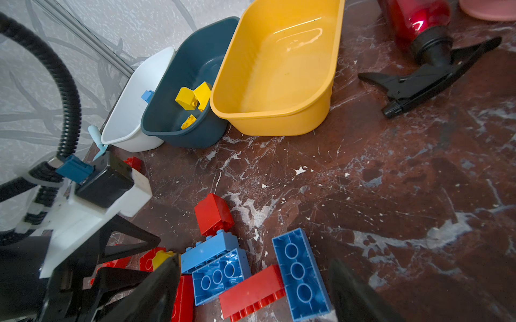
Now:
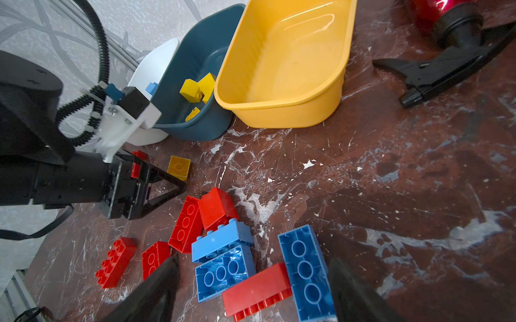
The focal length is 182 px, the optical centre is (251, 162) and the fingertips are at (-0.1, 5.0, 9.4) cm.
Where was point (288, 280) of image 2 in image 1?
[282, 281]
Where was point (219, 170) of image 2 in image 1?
[215, 176]
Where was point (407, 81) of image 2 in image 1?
[388, 94]
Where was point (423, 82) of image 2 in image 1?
[402, 96]
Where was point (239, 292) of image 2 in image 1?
[235, 294]
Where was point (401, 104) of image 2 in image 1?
[383, 114]
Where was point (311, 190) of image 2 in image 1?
[302, 195]
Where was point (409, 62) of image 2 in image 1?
[390, 76]
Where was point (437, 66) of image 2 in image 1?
[414, 81]
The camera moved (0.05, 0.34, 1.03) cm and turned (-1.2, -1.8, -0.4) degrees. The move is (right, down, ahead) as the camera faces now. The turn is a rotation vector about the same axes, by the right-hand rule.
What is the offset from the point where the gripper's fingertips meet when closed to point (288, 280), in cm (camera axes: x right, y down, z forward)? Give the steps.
In image 1: (282, 281)
Lens distortion: small
Without the rotation = (282, 281) rotated by (1.2, 1.8, 0.4) degrees = (287, 277)
Disparity in y = 277 - 280 = -3 px, too small to triangulate
Depth by eye ≈ 15.4 cm
Right of the camera ≈ 3.2 cm
Down from the camera ≈ 9.4 cm
Offset = (right, down, depth) - fingertips = (3.2, 9.4, 15.4) - (-0.1, 5.0, 9.4) = (3.3, 4.4, 6.0) cm
Is that point where the fingertips would close? no
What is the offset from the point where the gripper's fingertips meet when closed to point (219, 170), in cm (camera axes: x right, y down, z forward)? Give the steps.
In image 1: (215, 176)
Lens distortion: small
Without the rotation = (215, 176) rotated by (1.2, 1.8, 0.4) degrees = (221, 172)
Disparity in x = 221 - 219 = 2 px, too small to triangulate
Depth by eye ≈ 27.9 cm
Right of the camera = (x - centre x) · depth / focal length = (219 - 251) · 27.9 / 182 = -4.9 cm
Down from the camera = (y - centre y) · depth / focal length = (170 - 162) · 27.9 / 182 = 1.2 cm
Offset = (right, down, depth) - fingertips = (-4.9, 1.2, 27.9) - (-0.1, 5.0, 9.4) = (-4.8, -3.8, 18.5) cm
Is that point where the fingertips would close? no
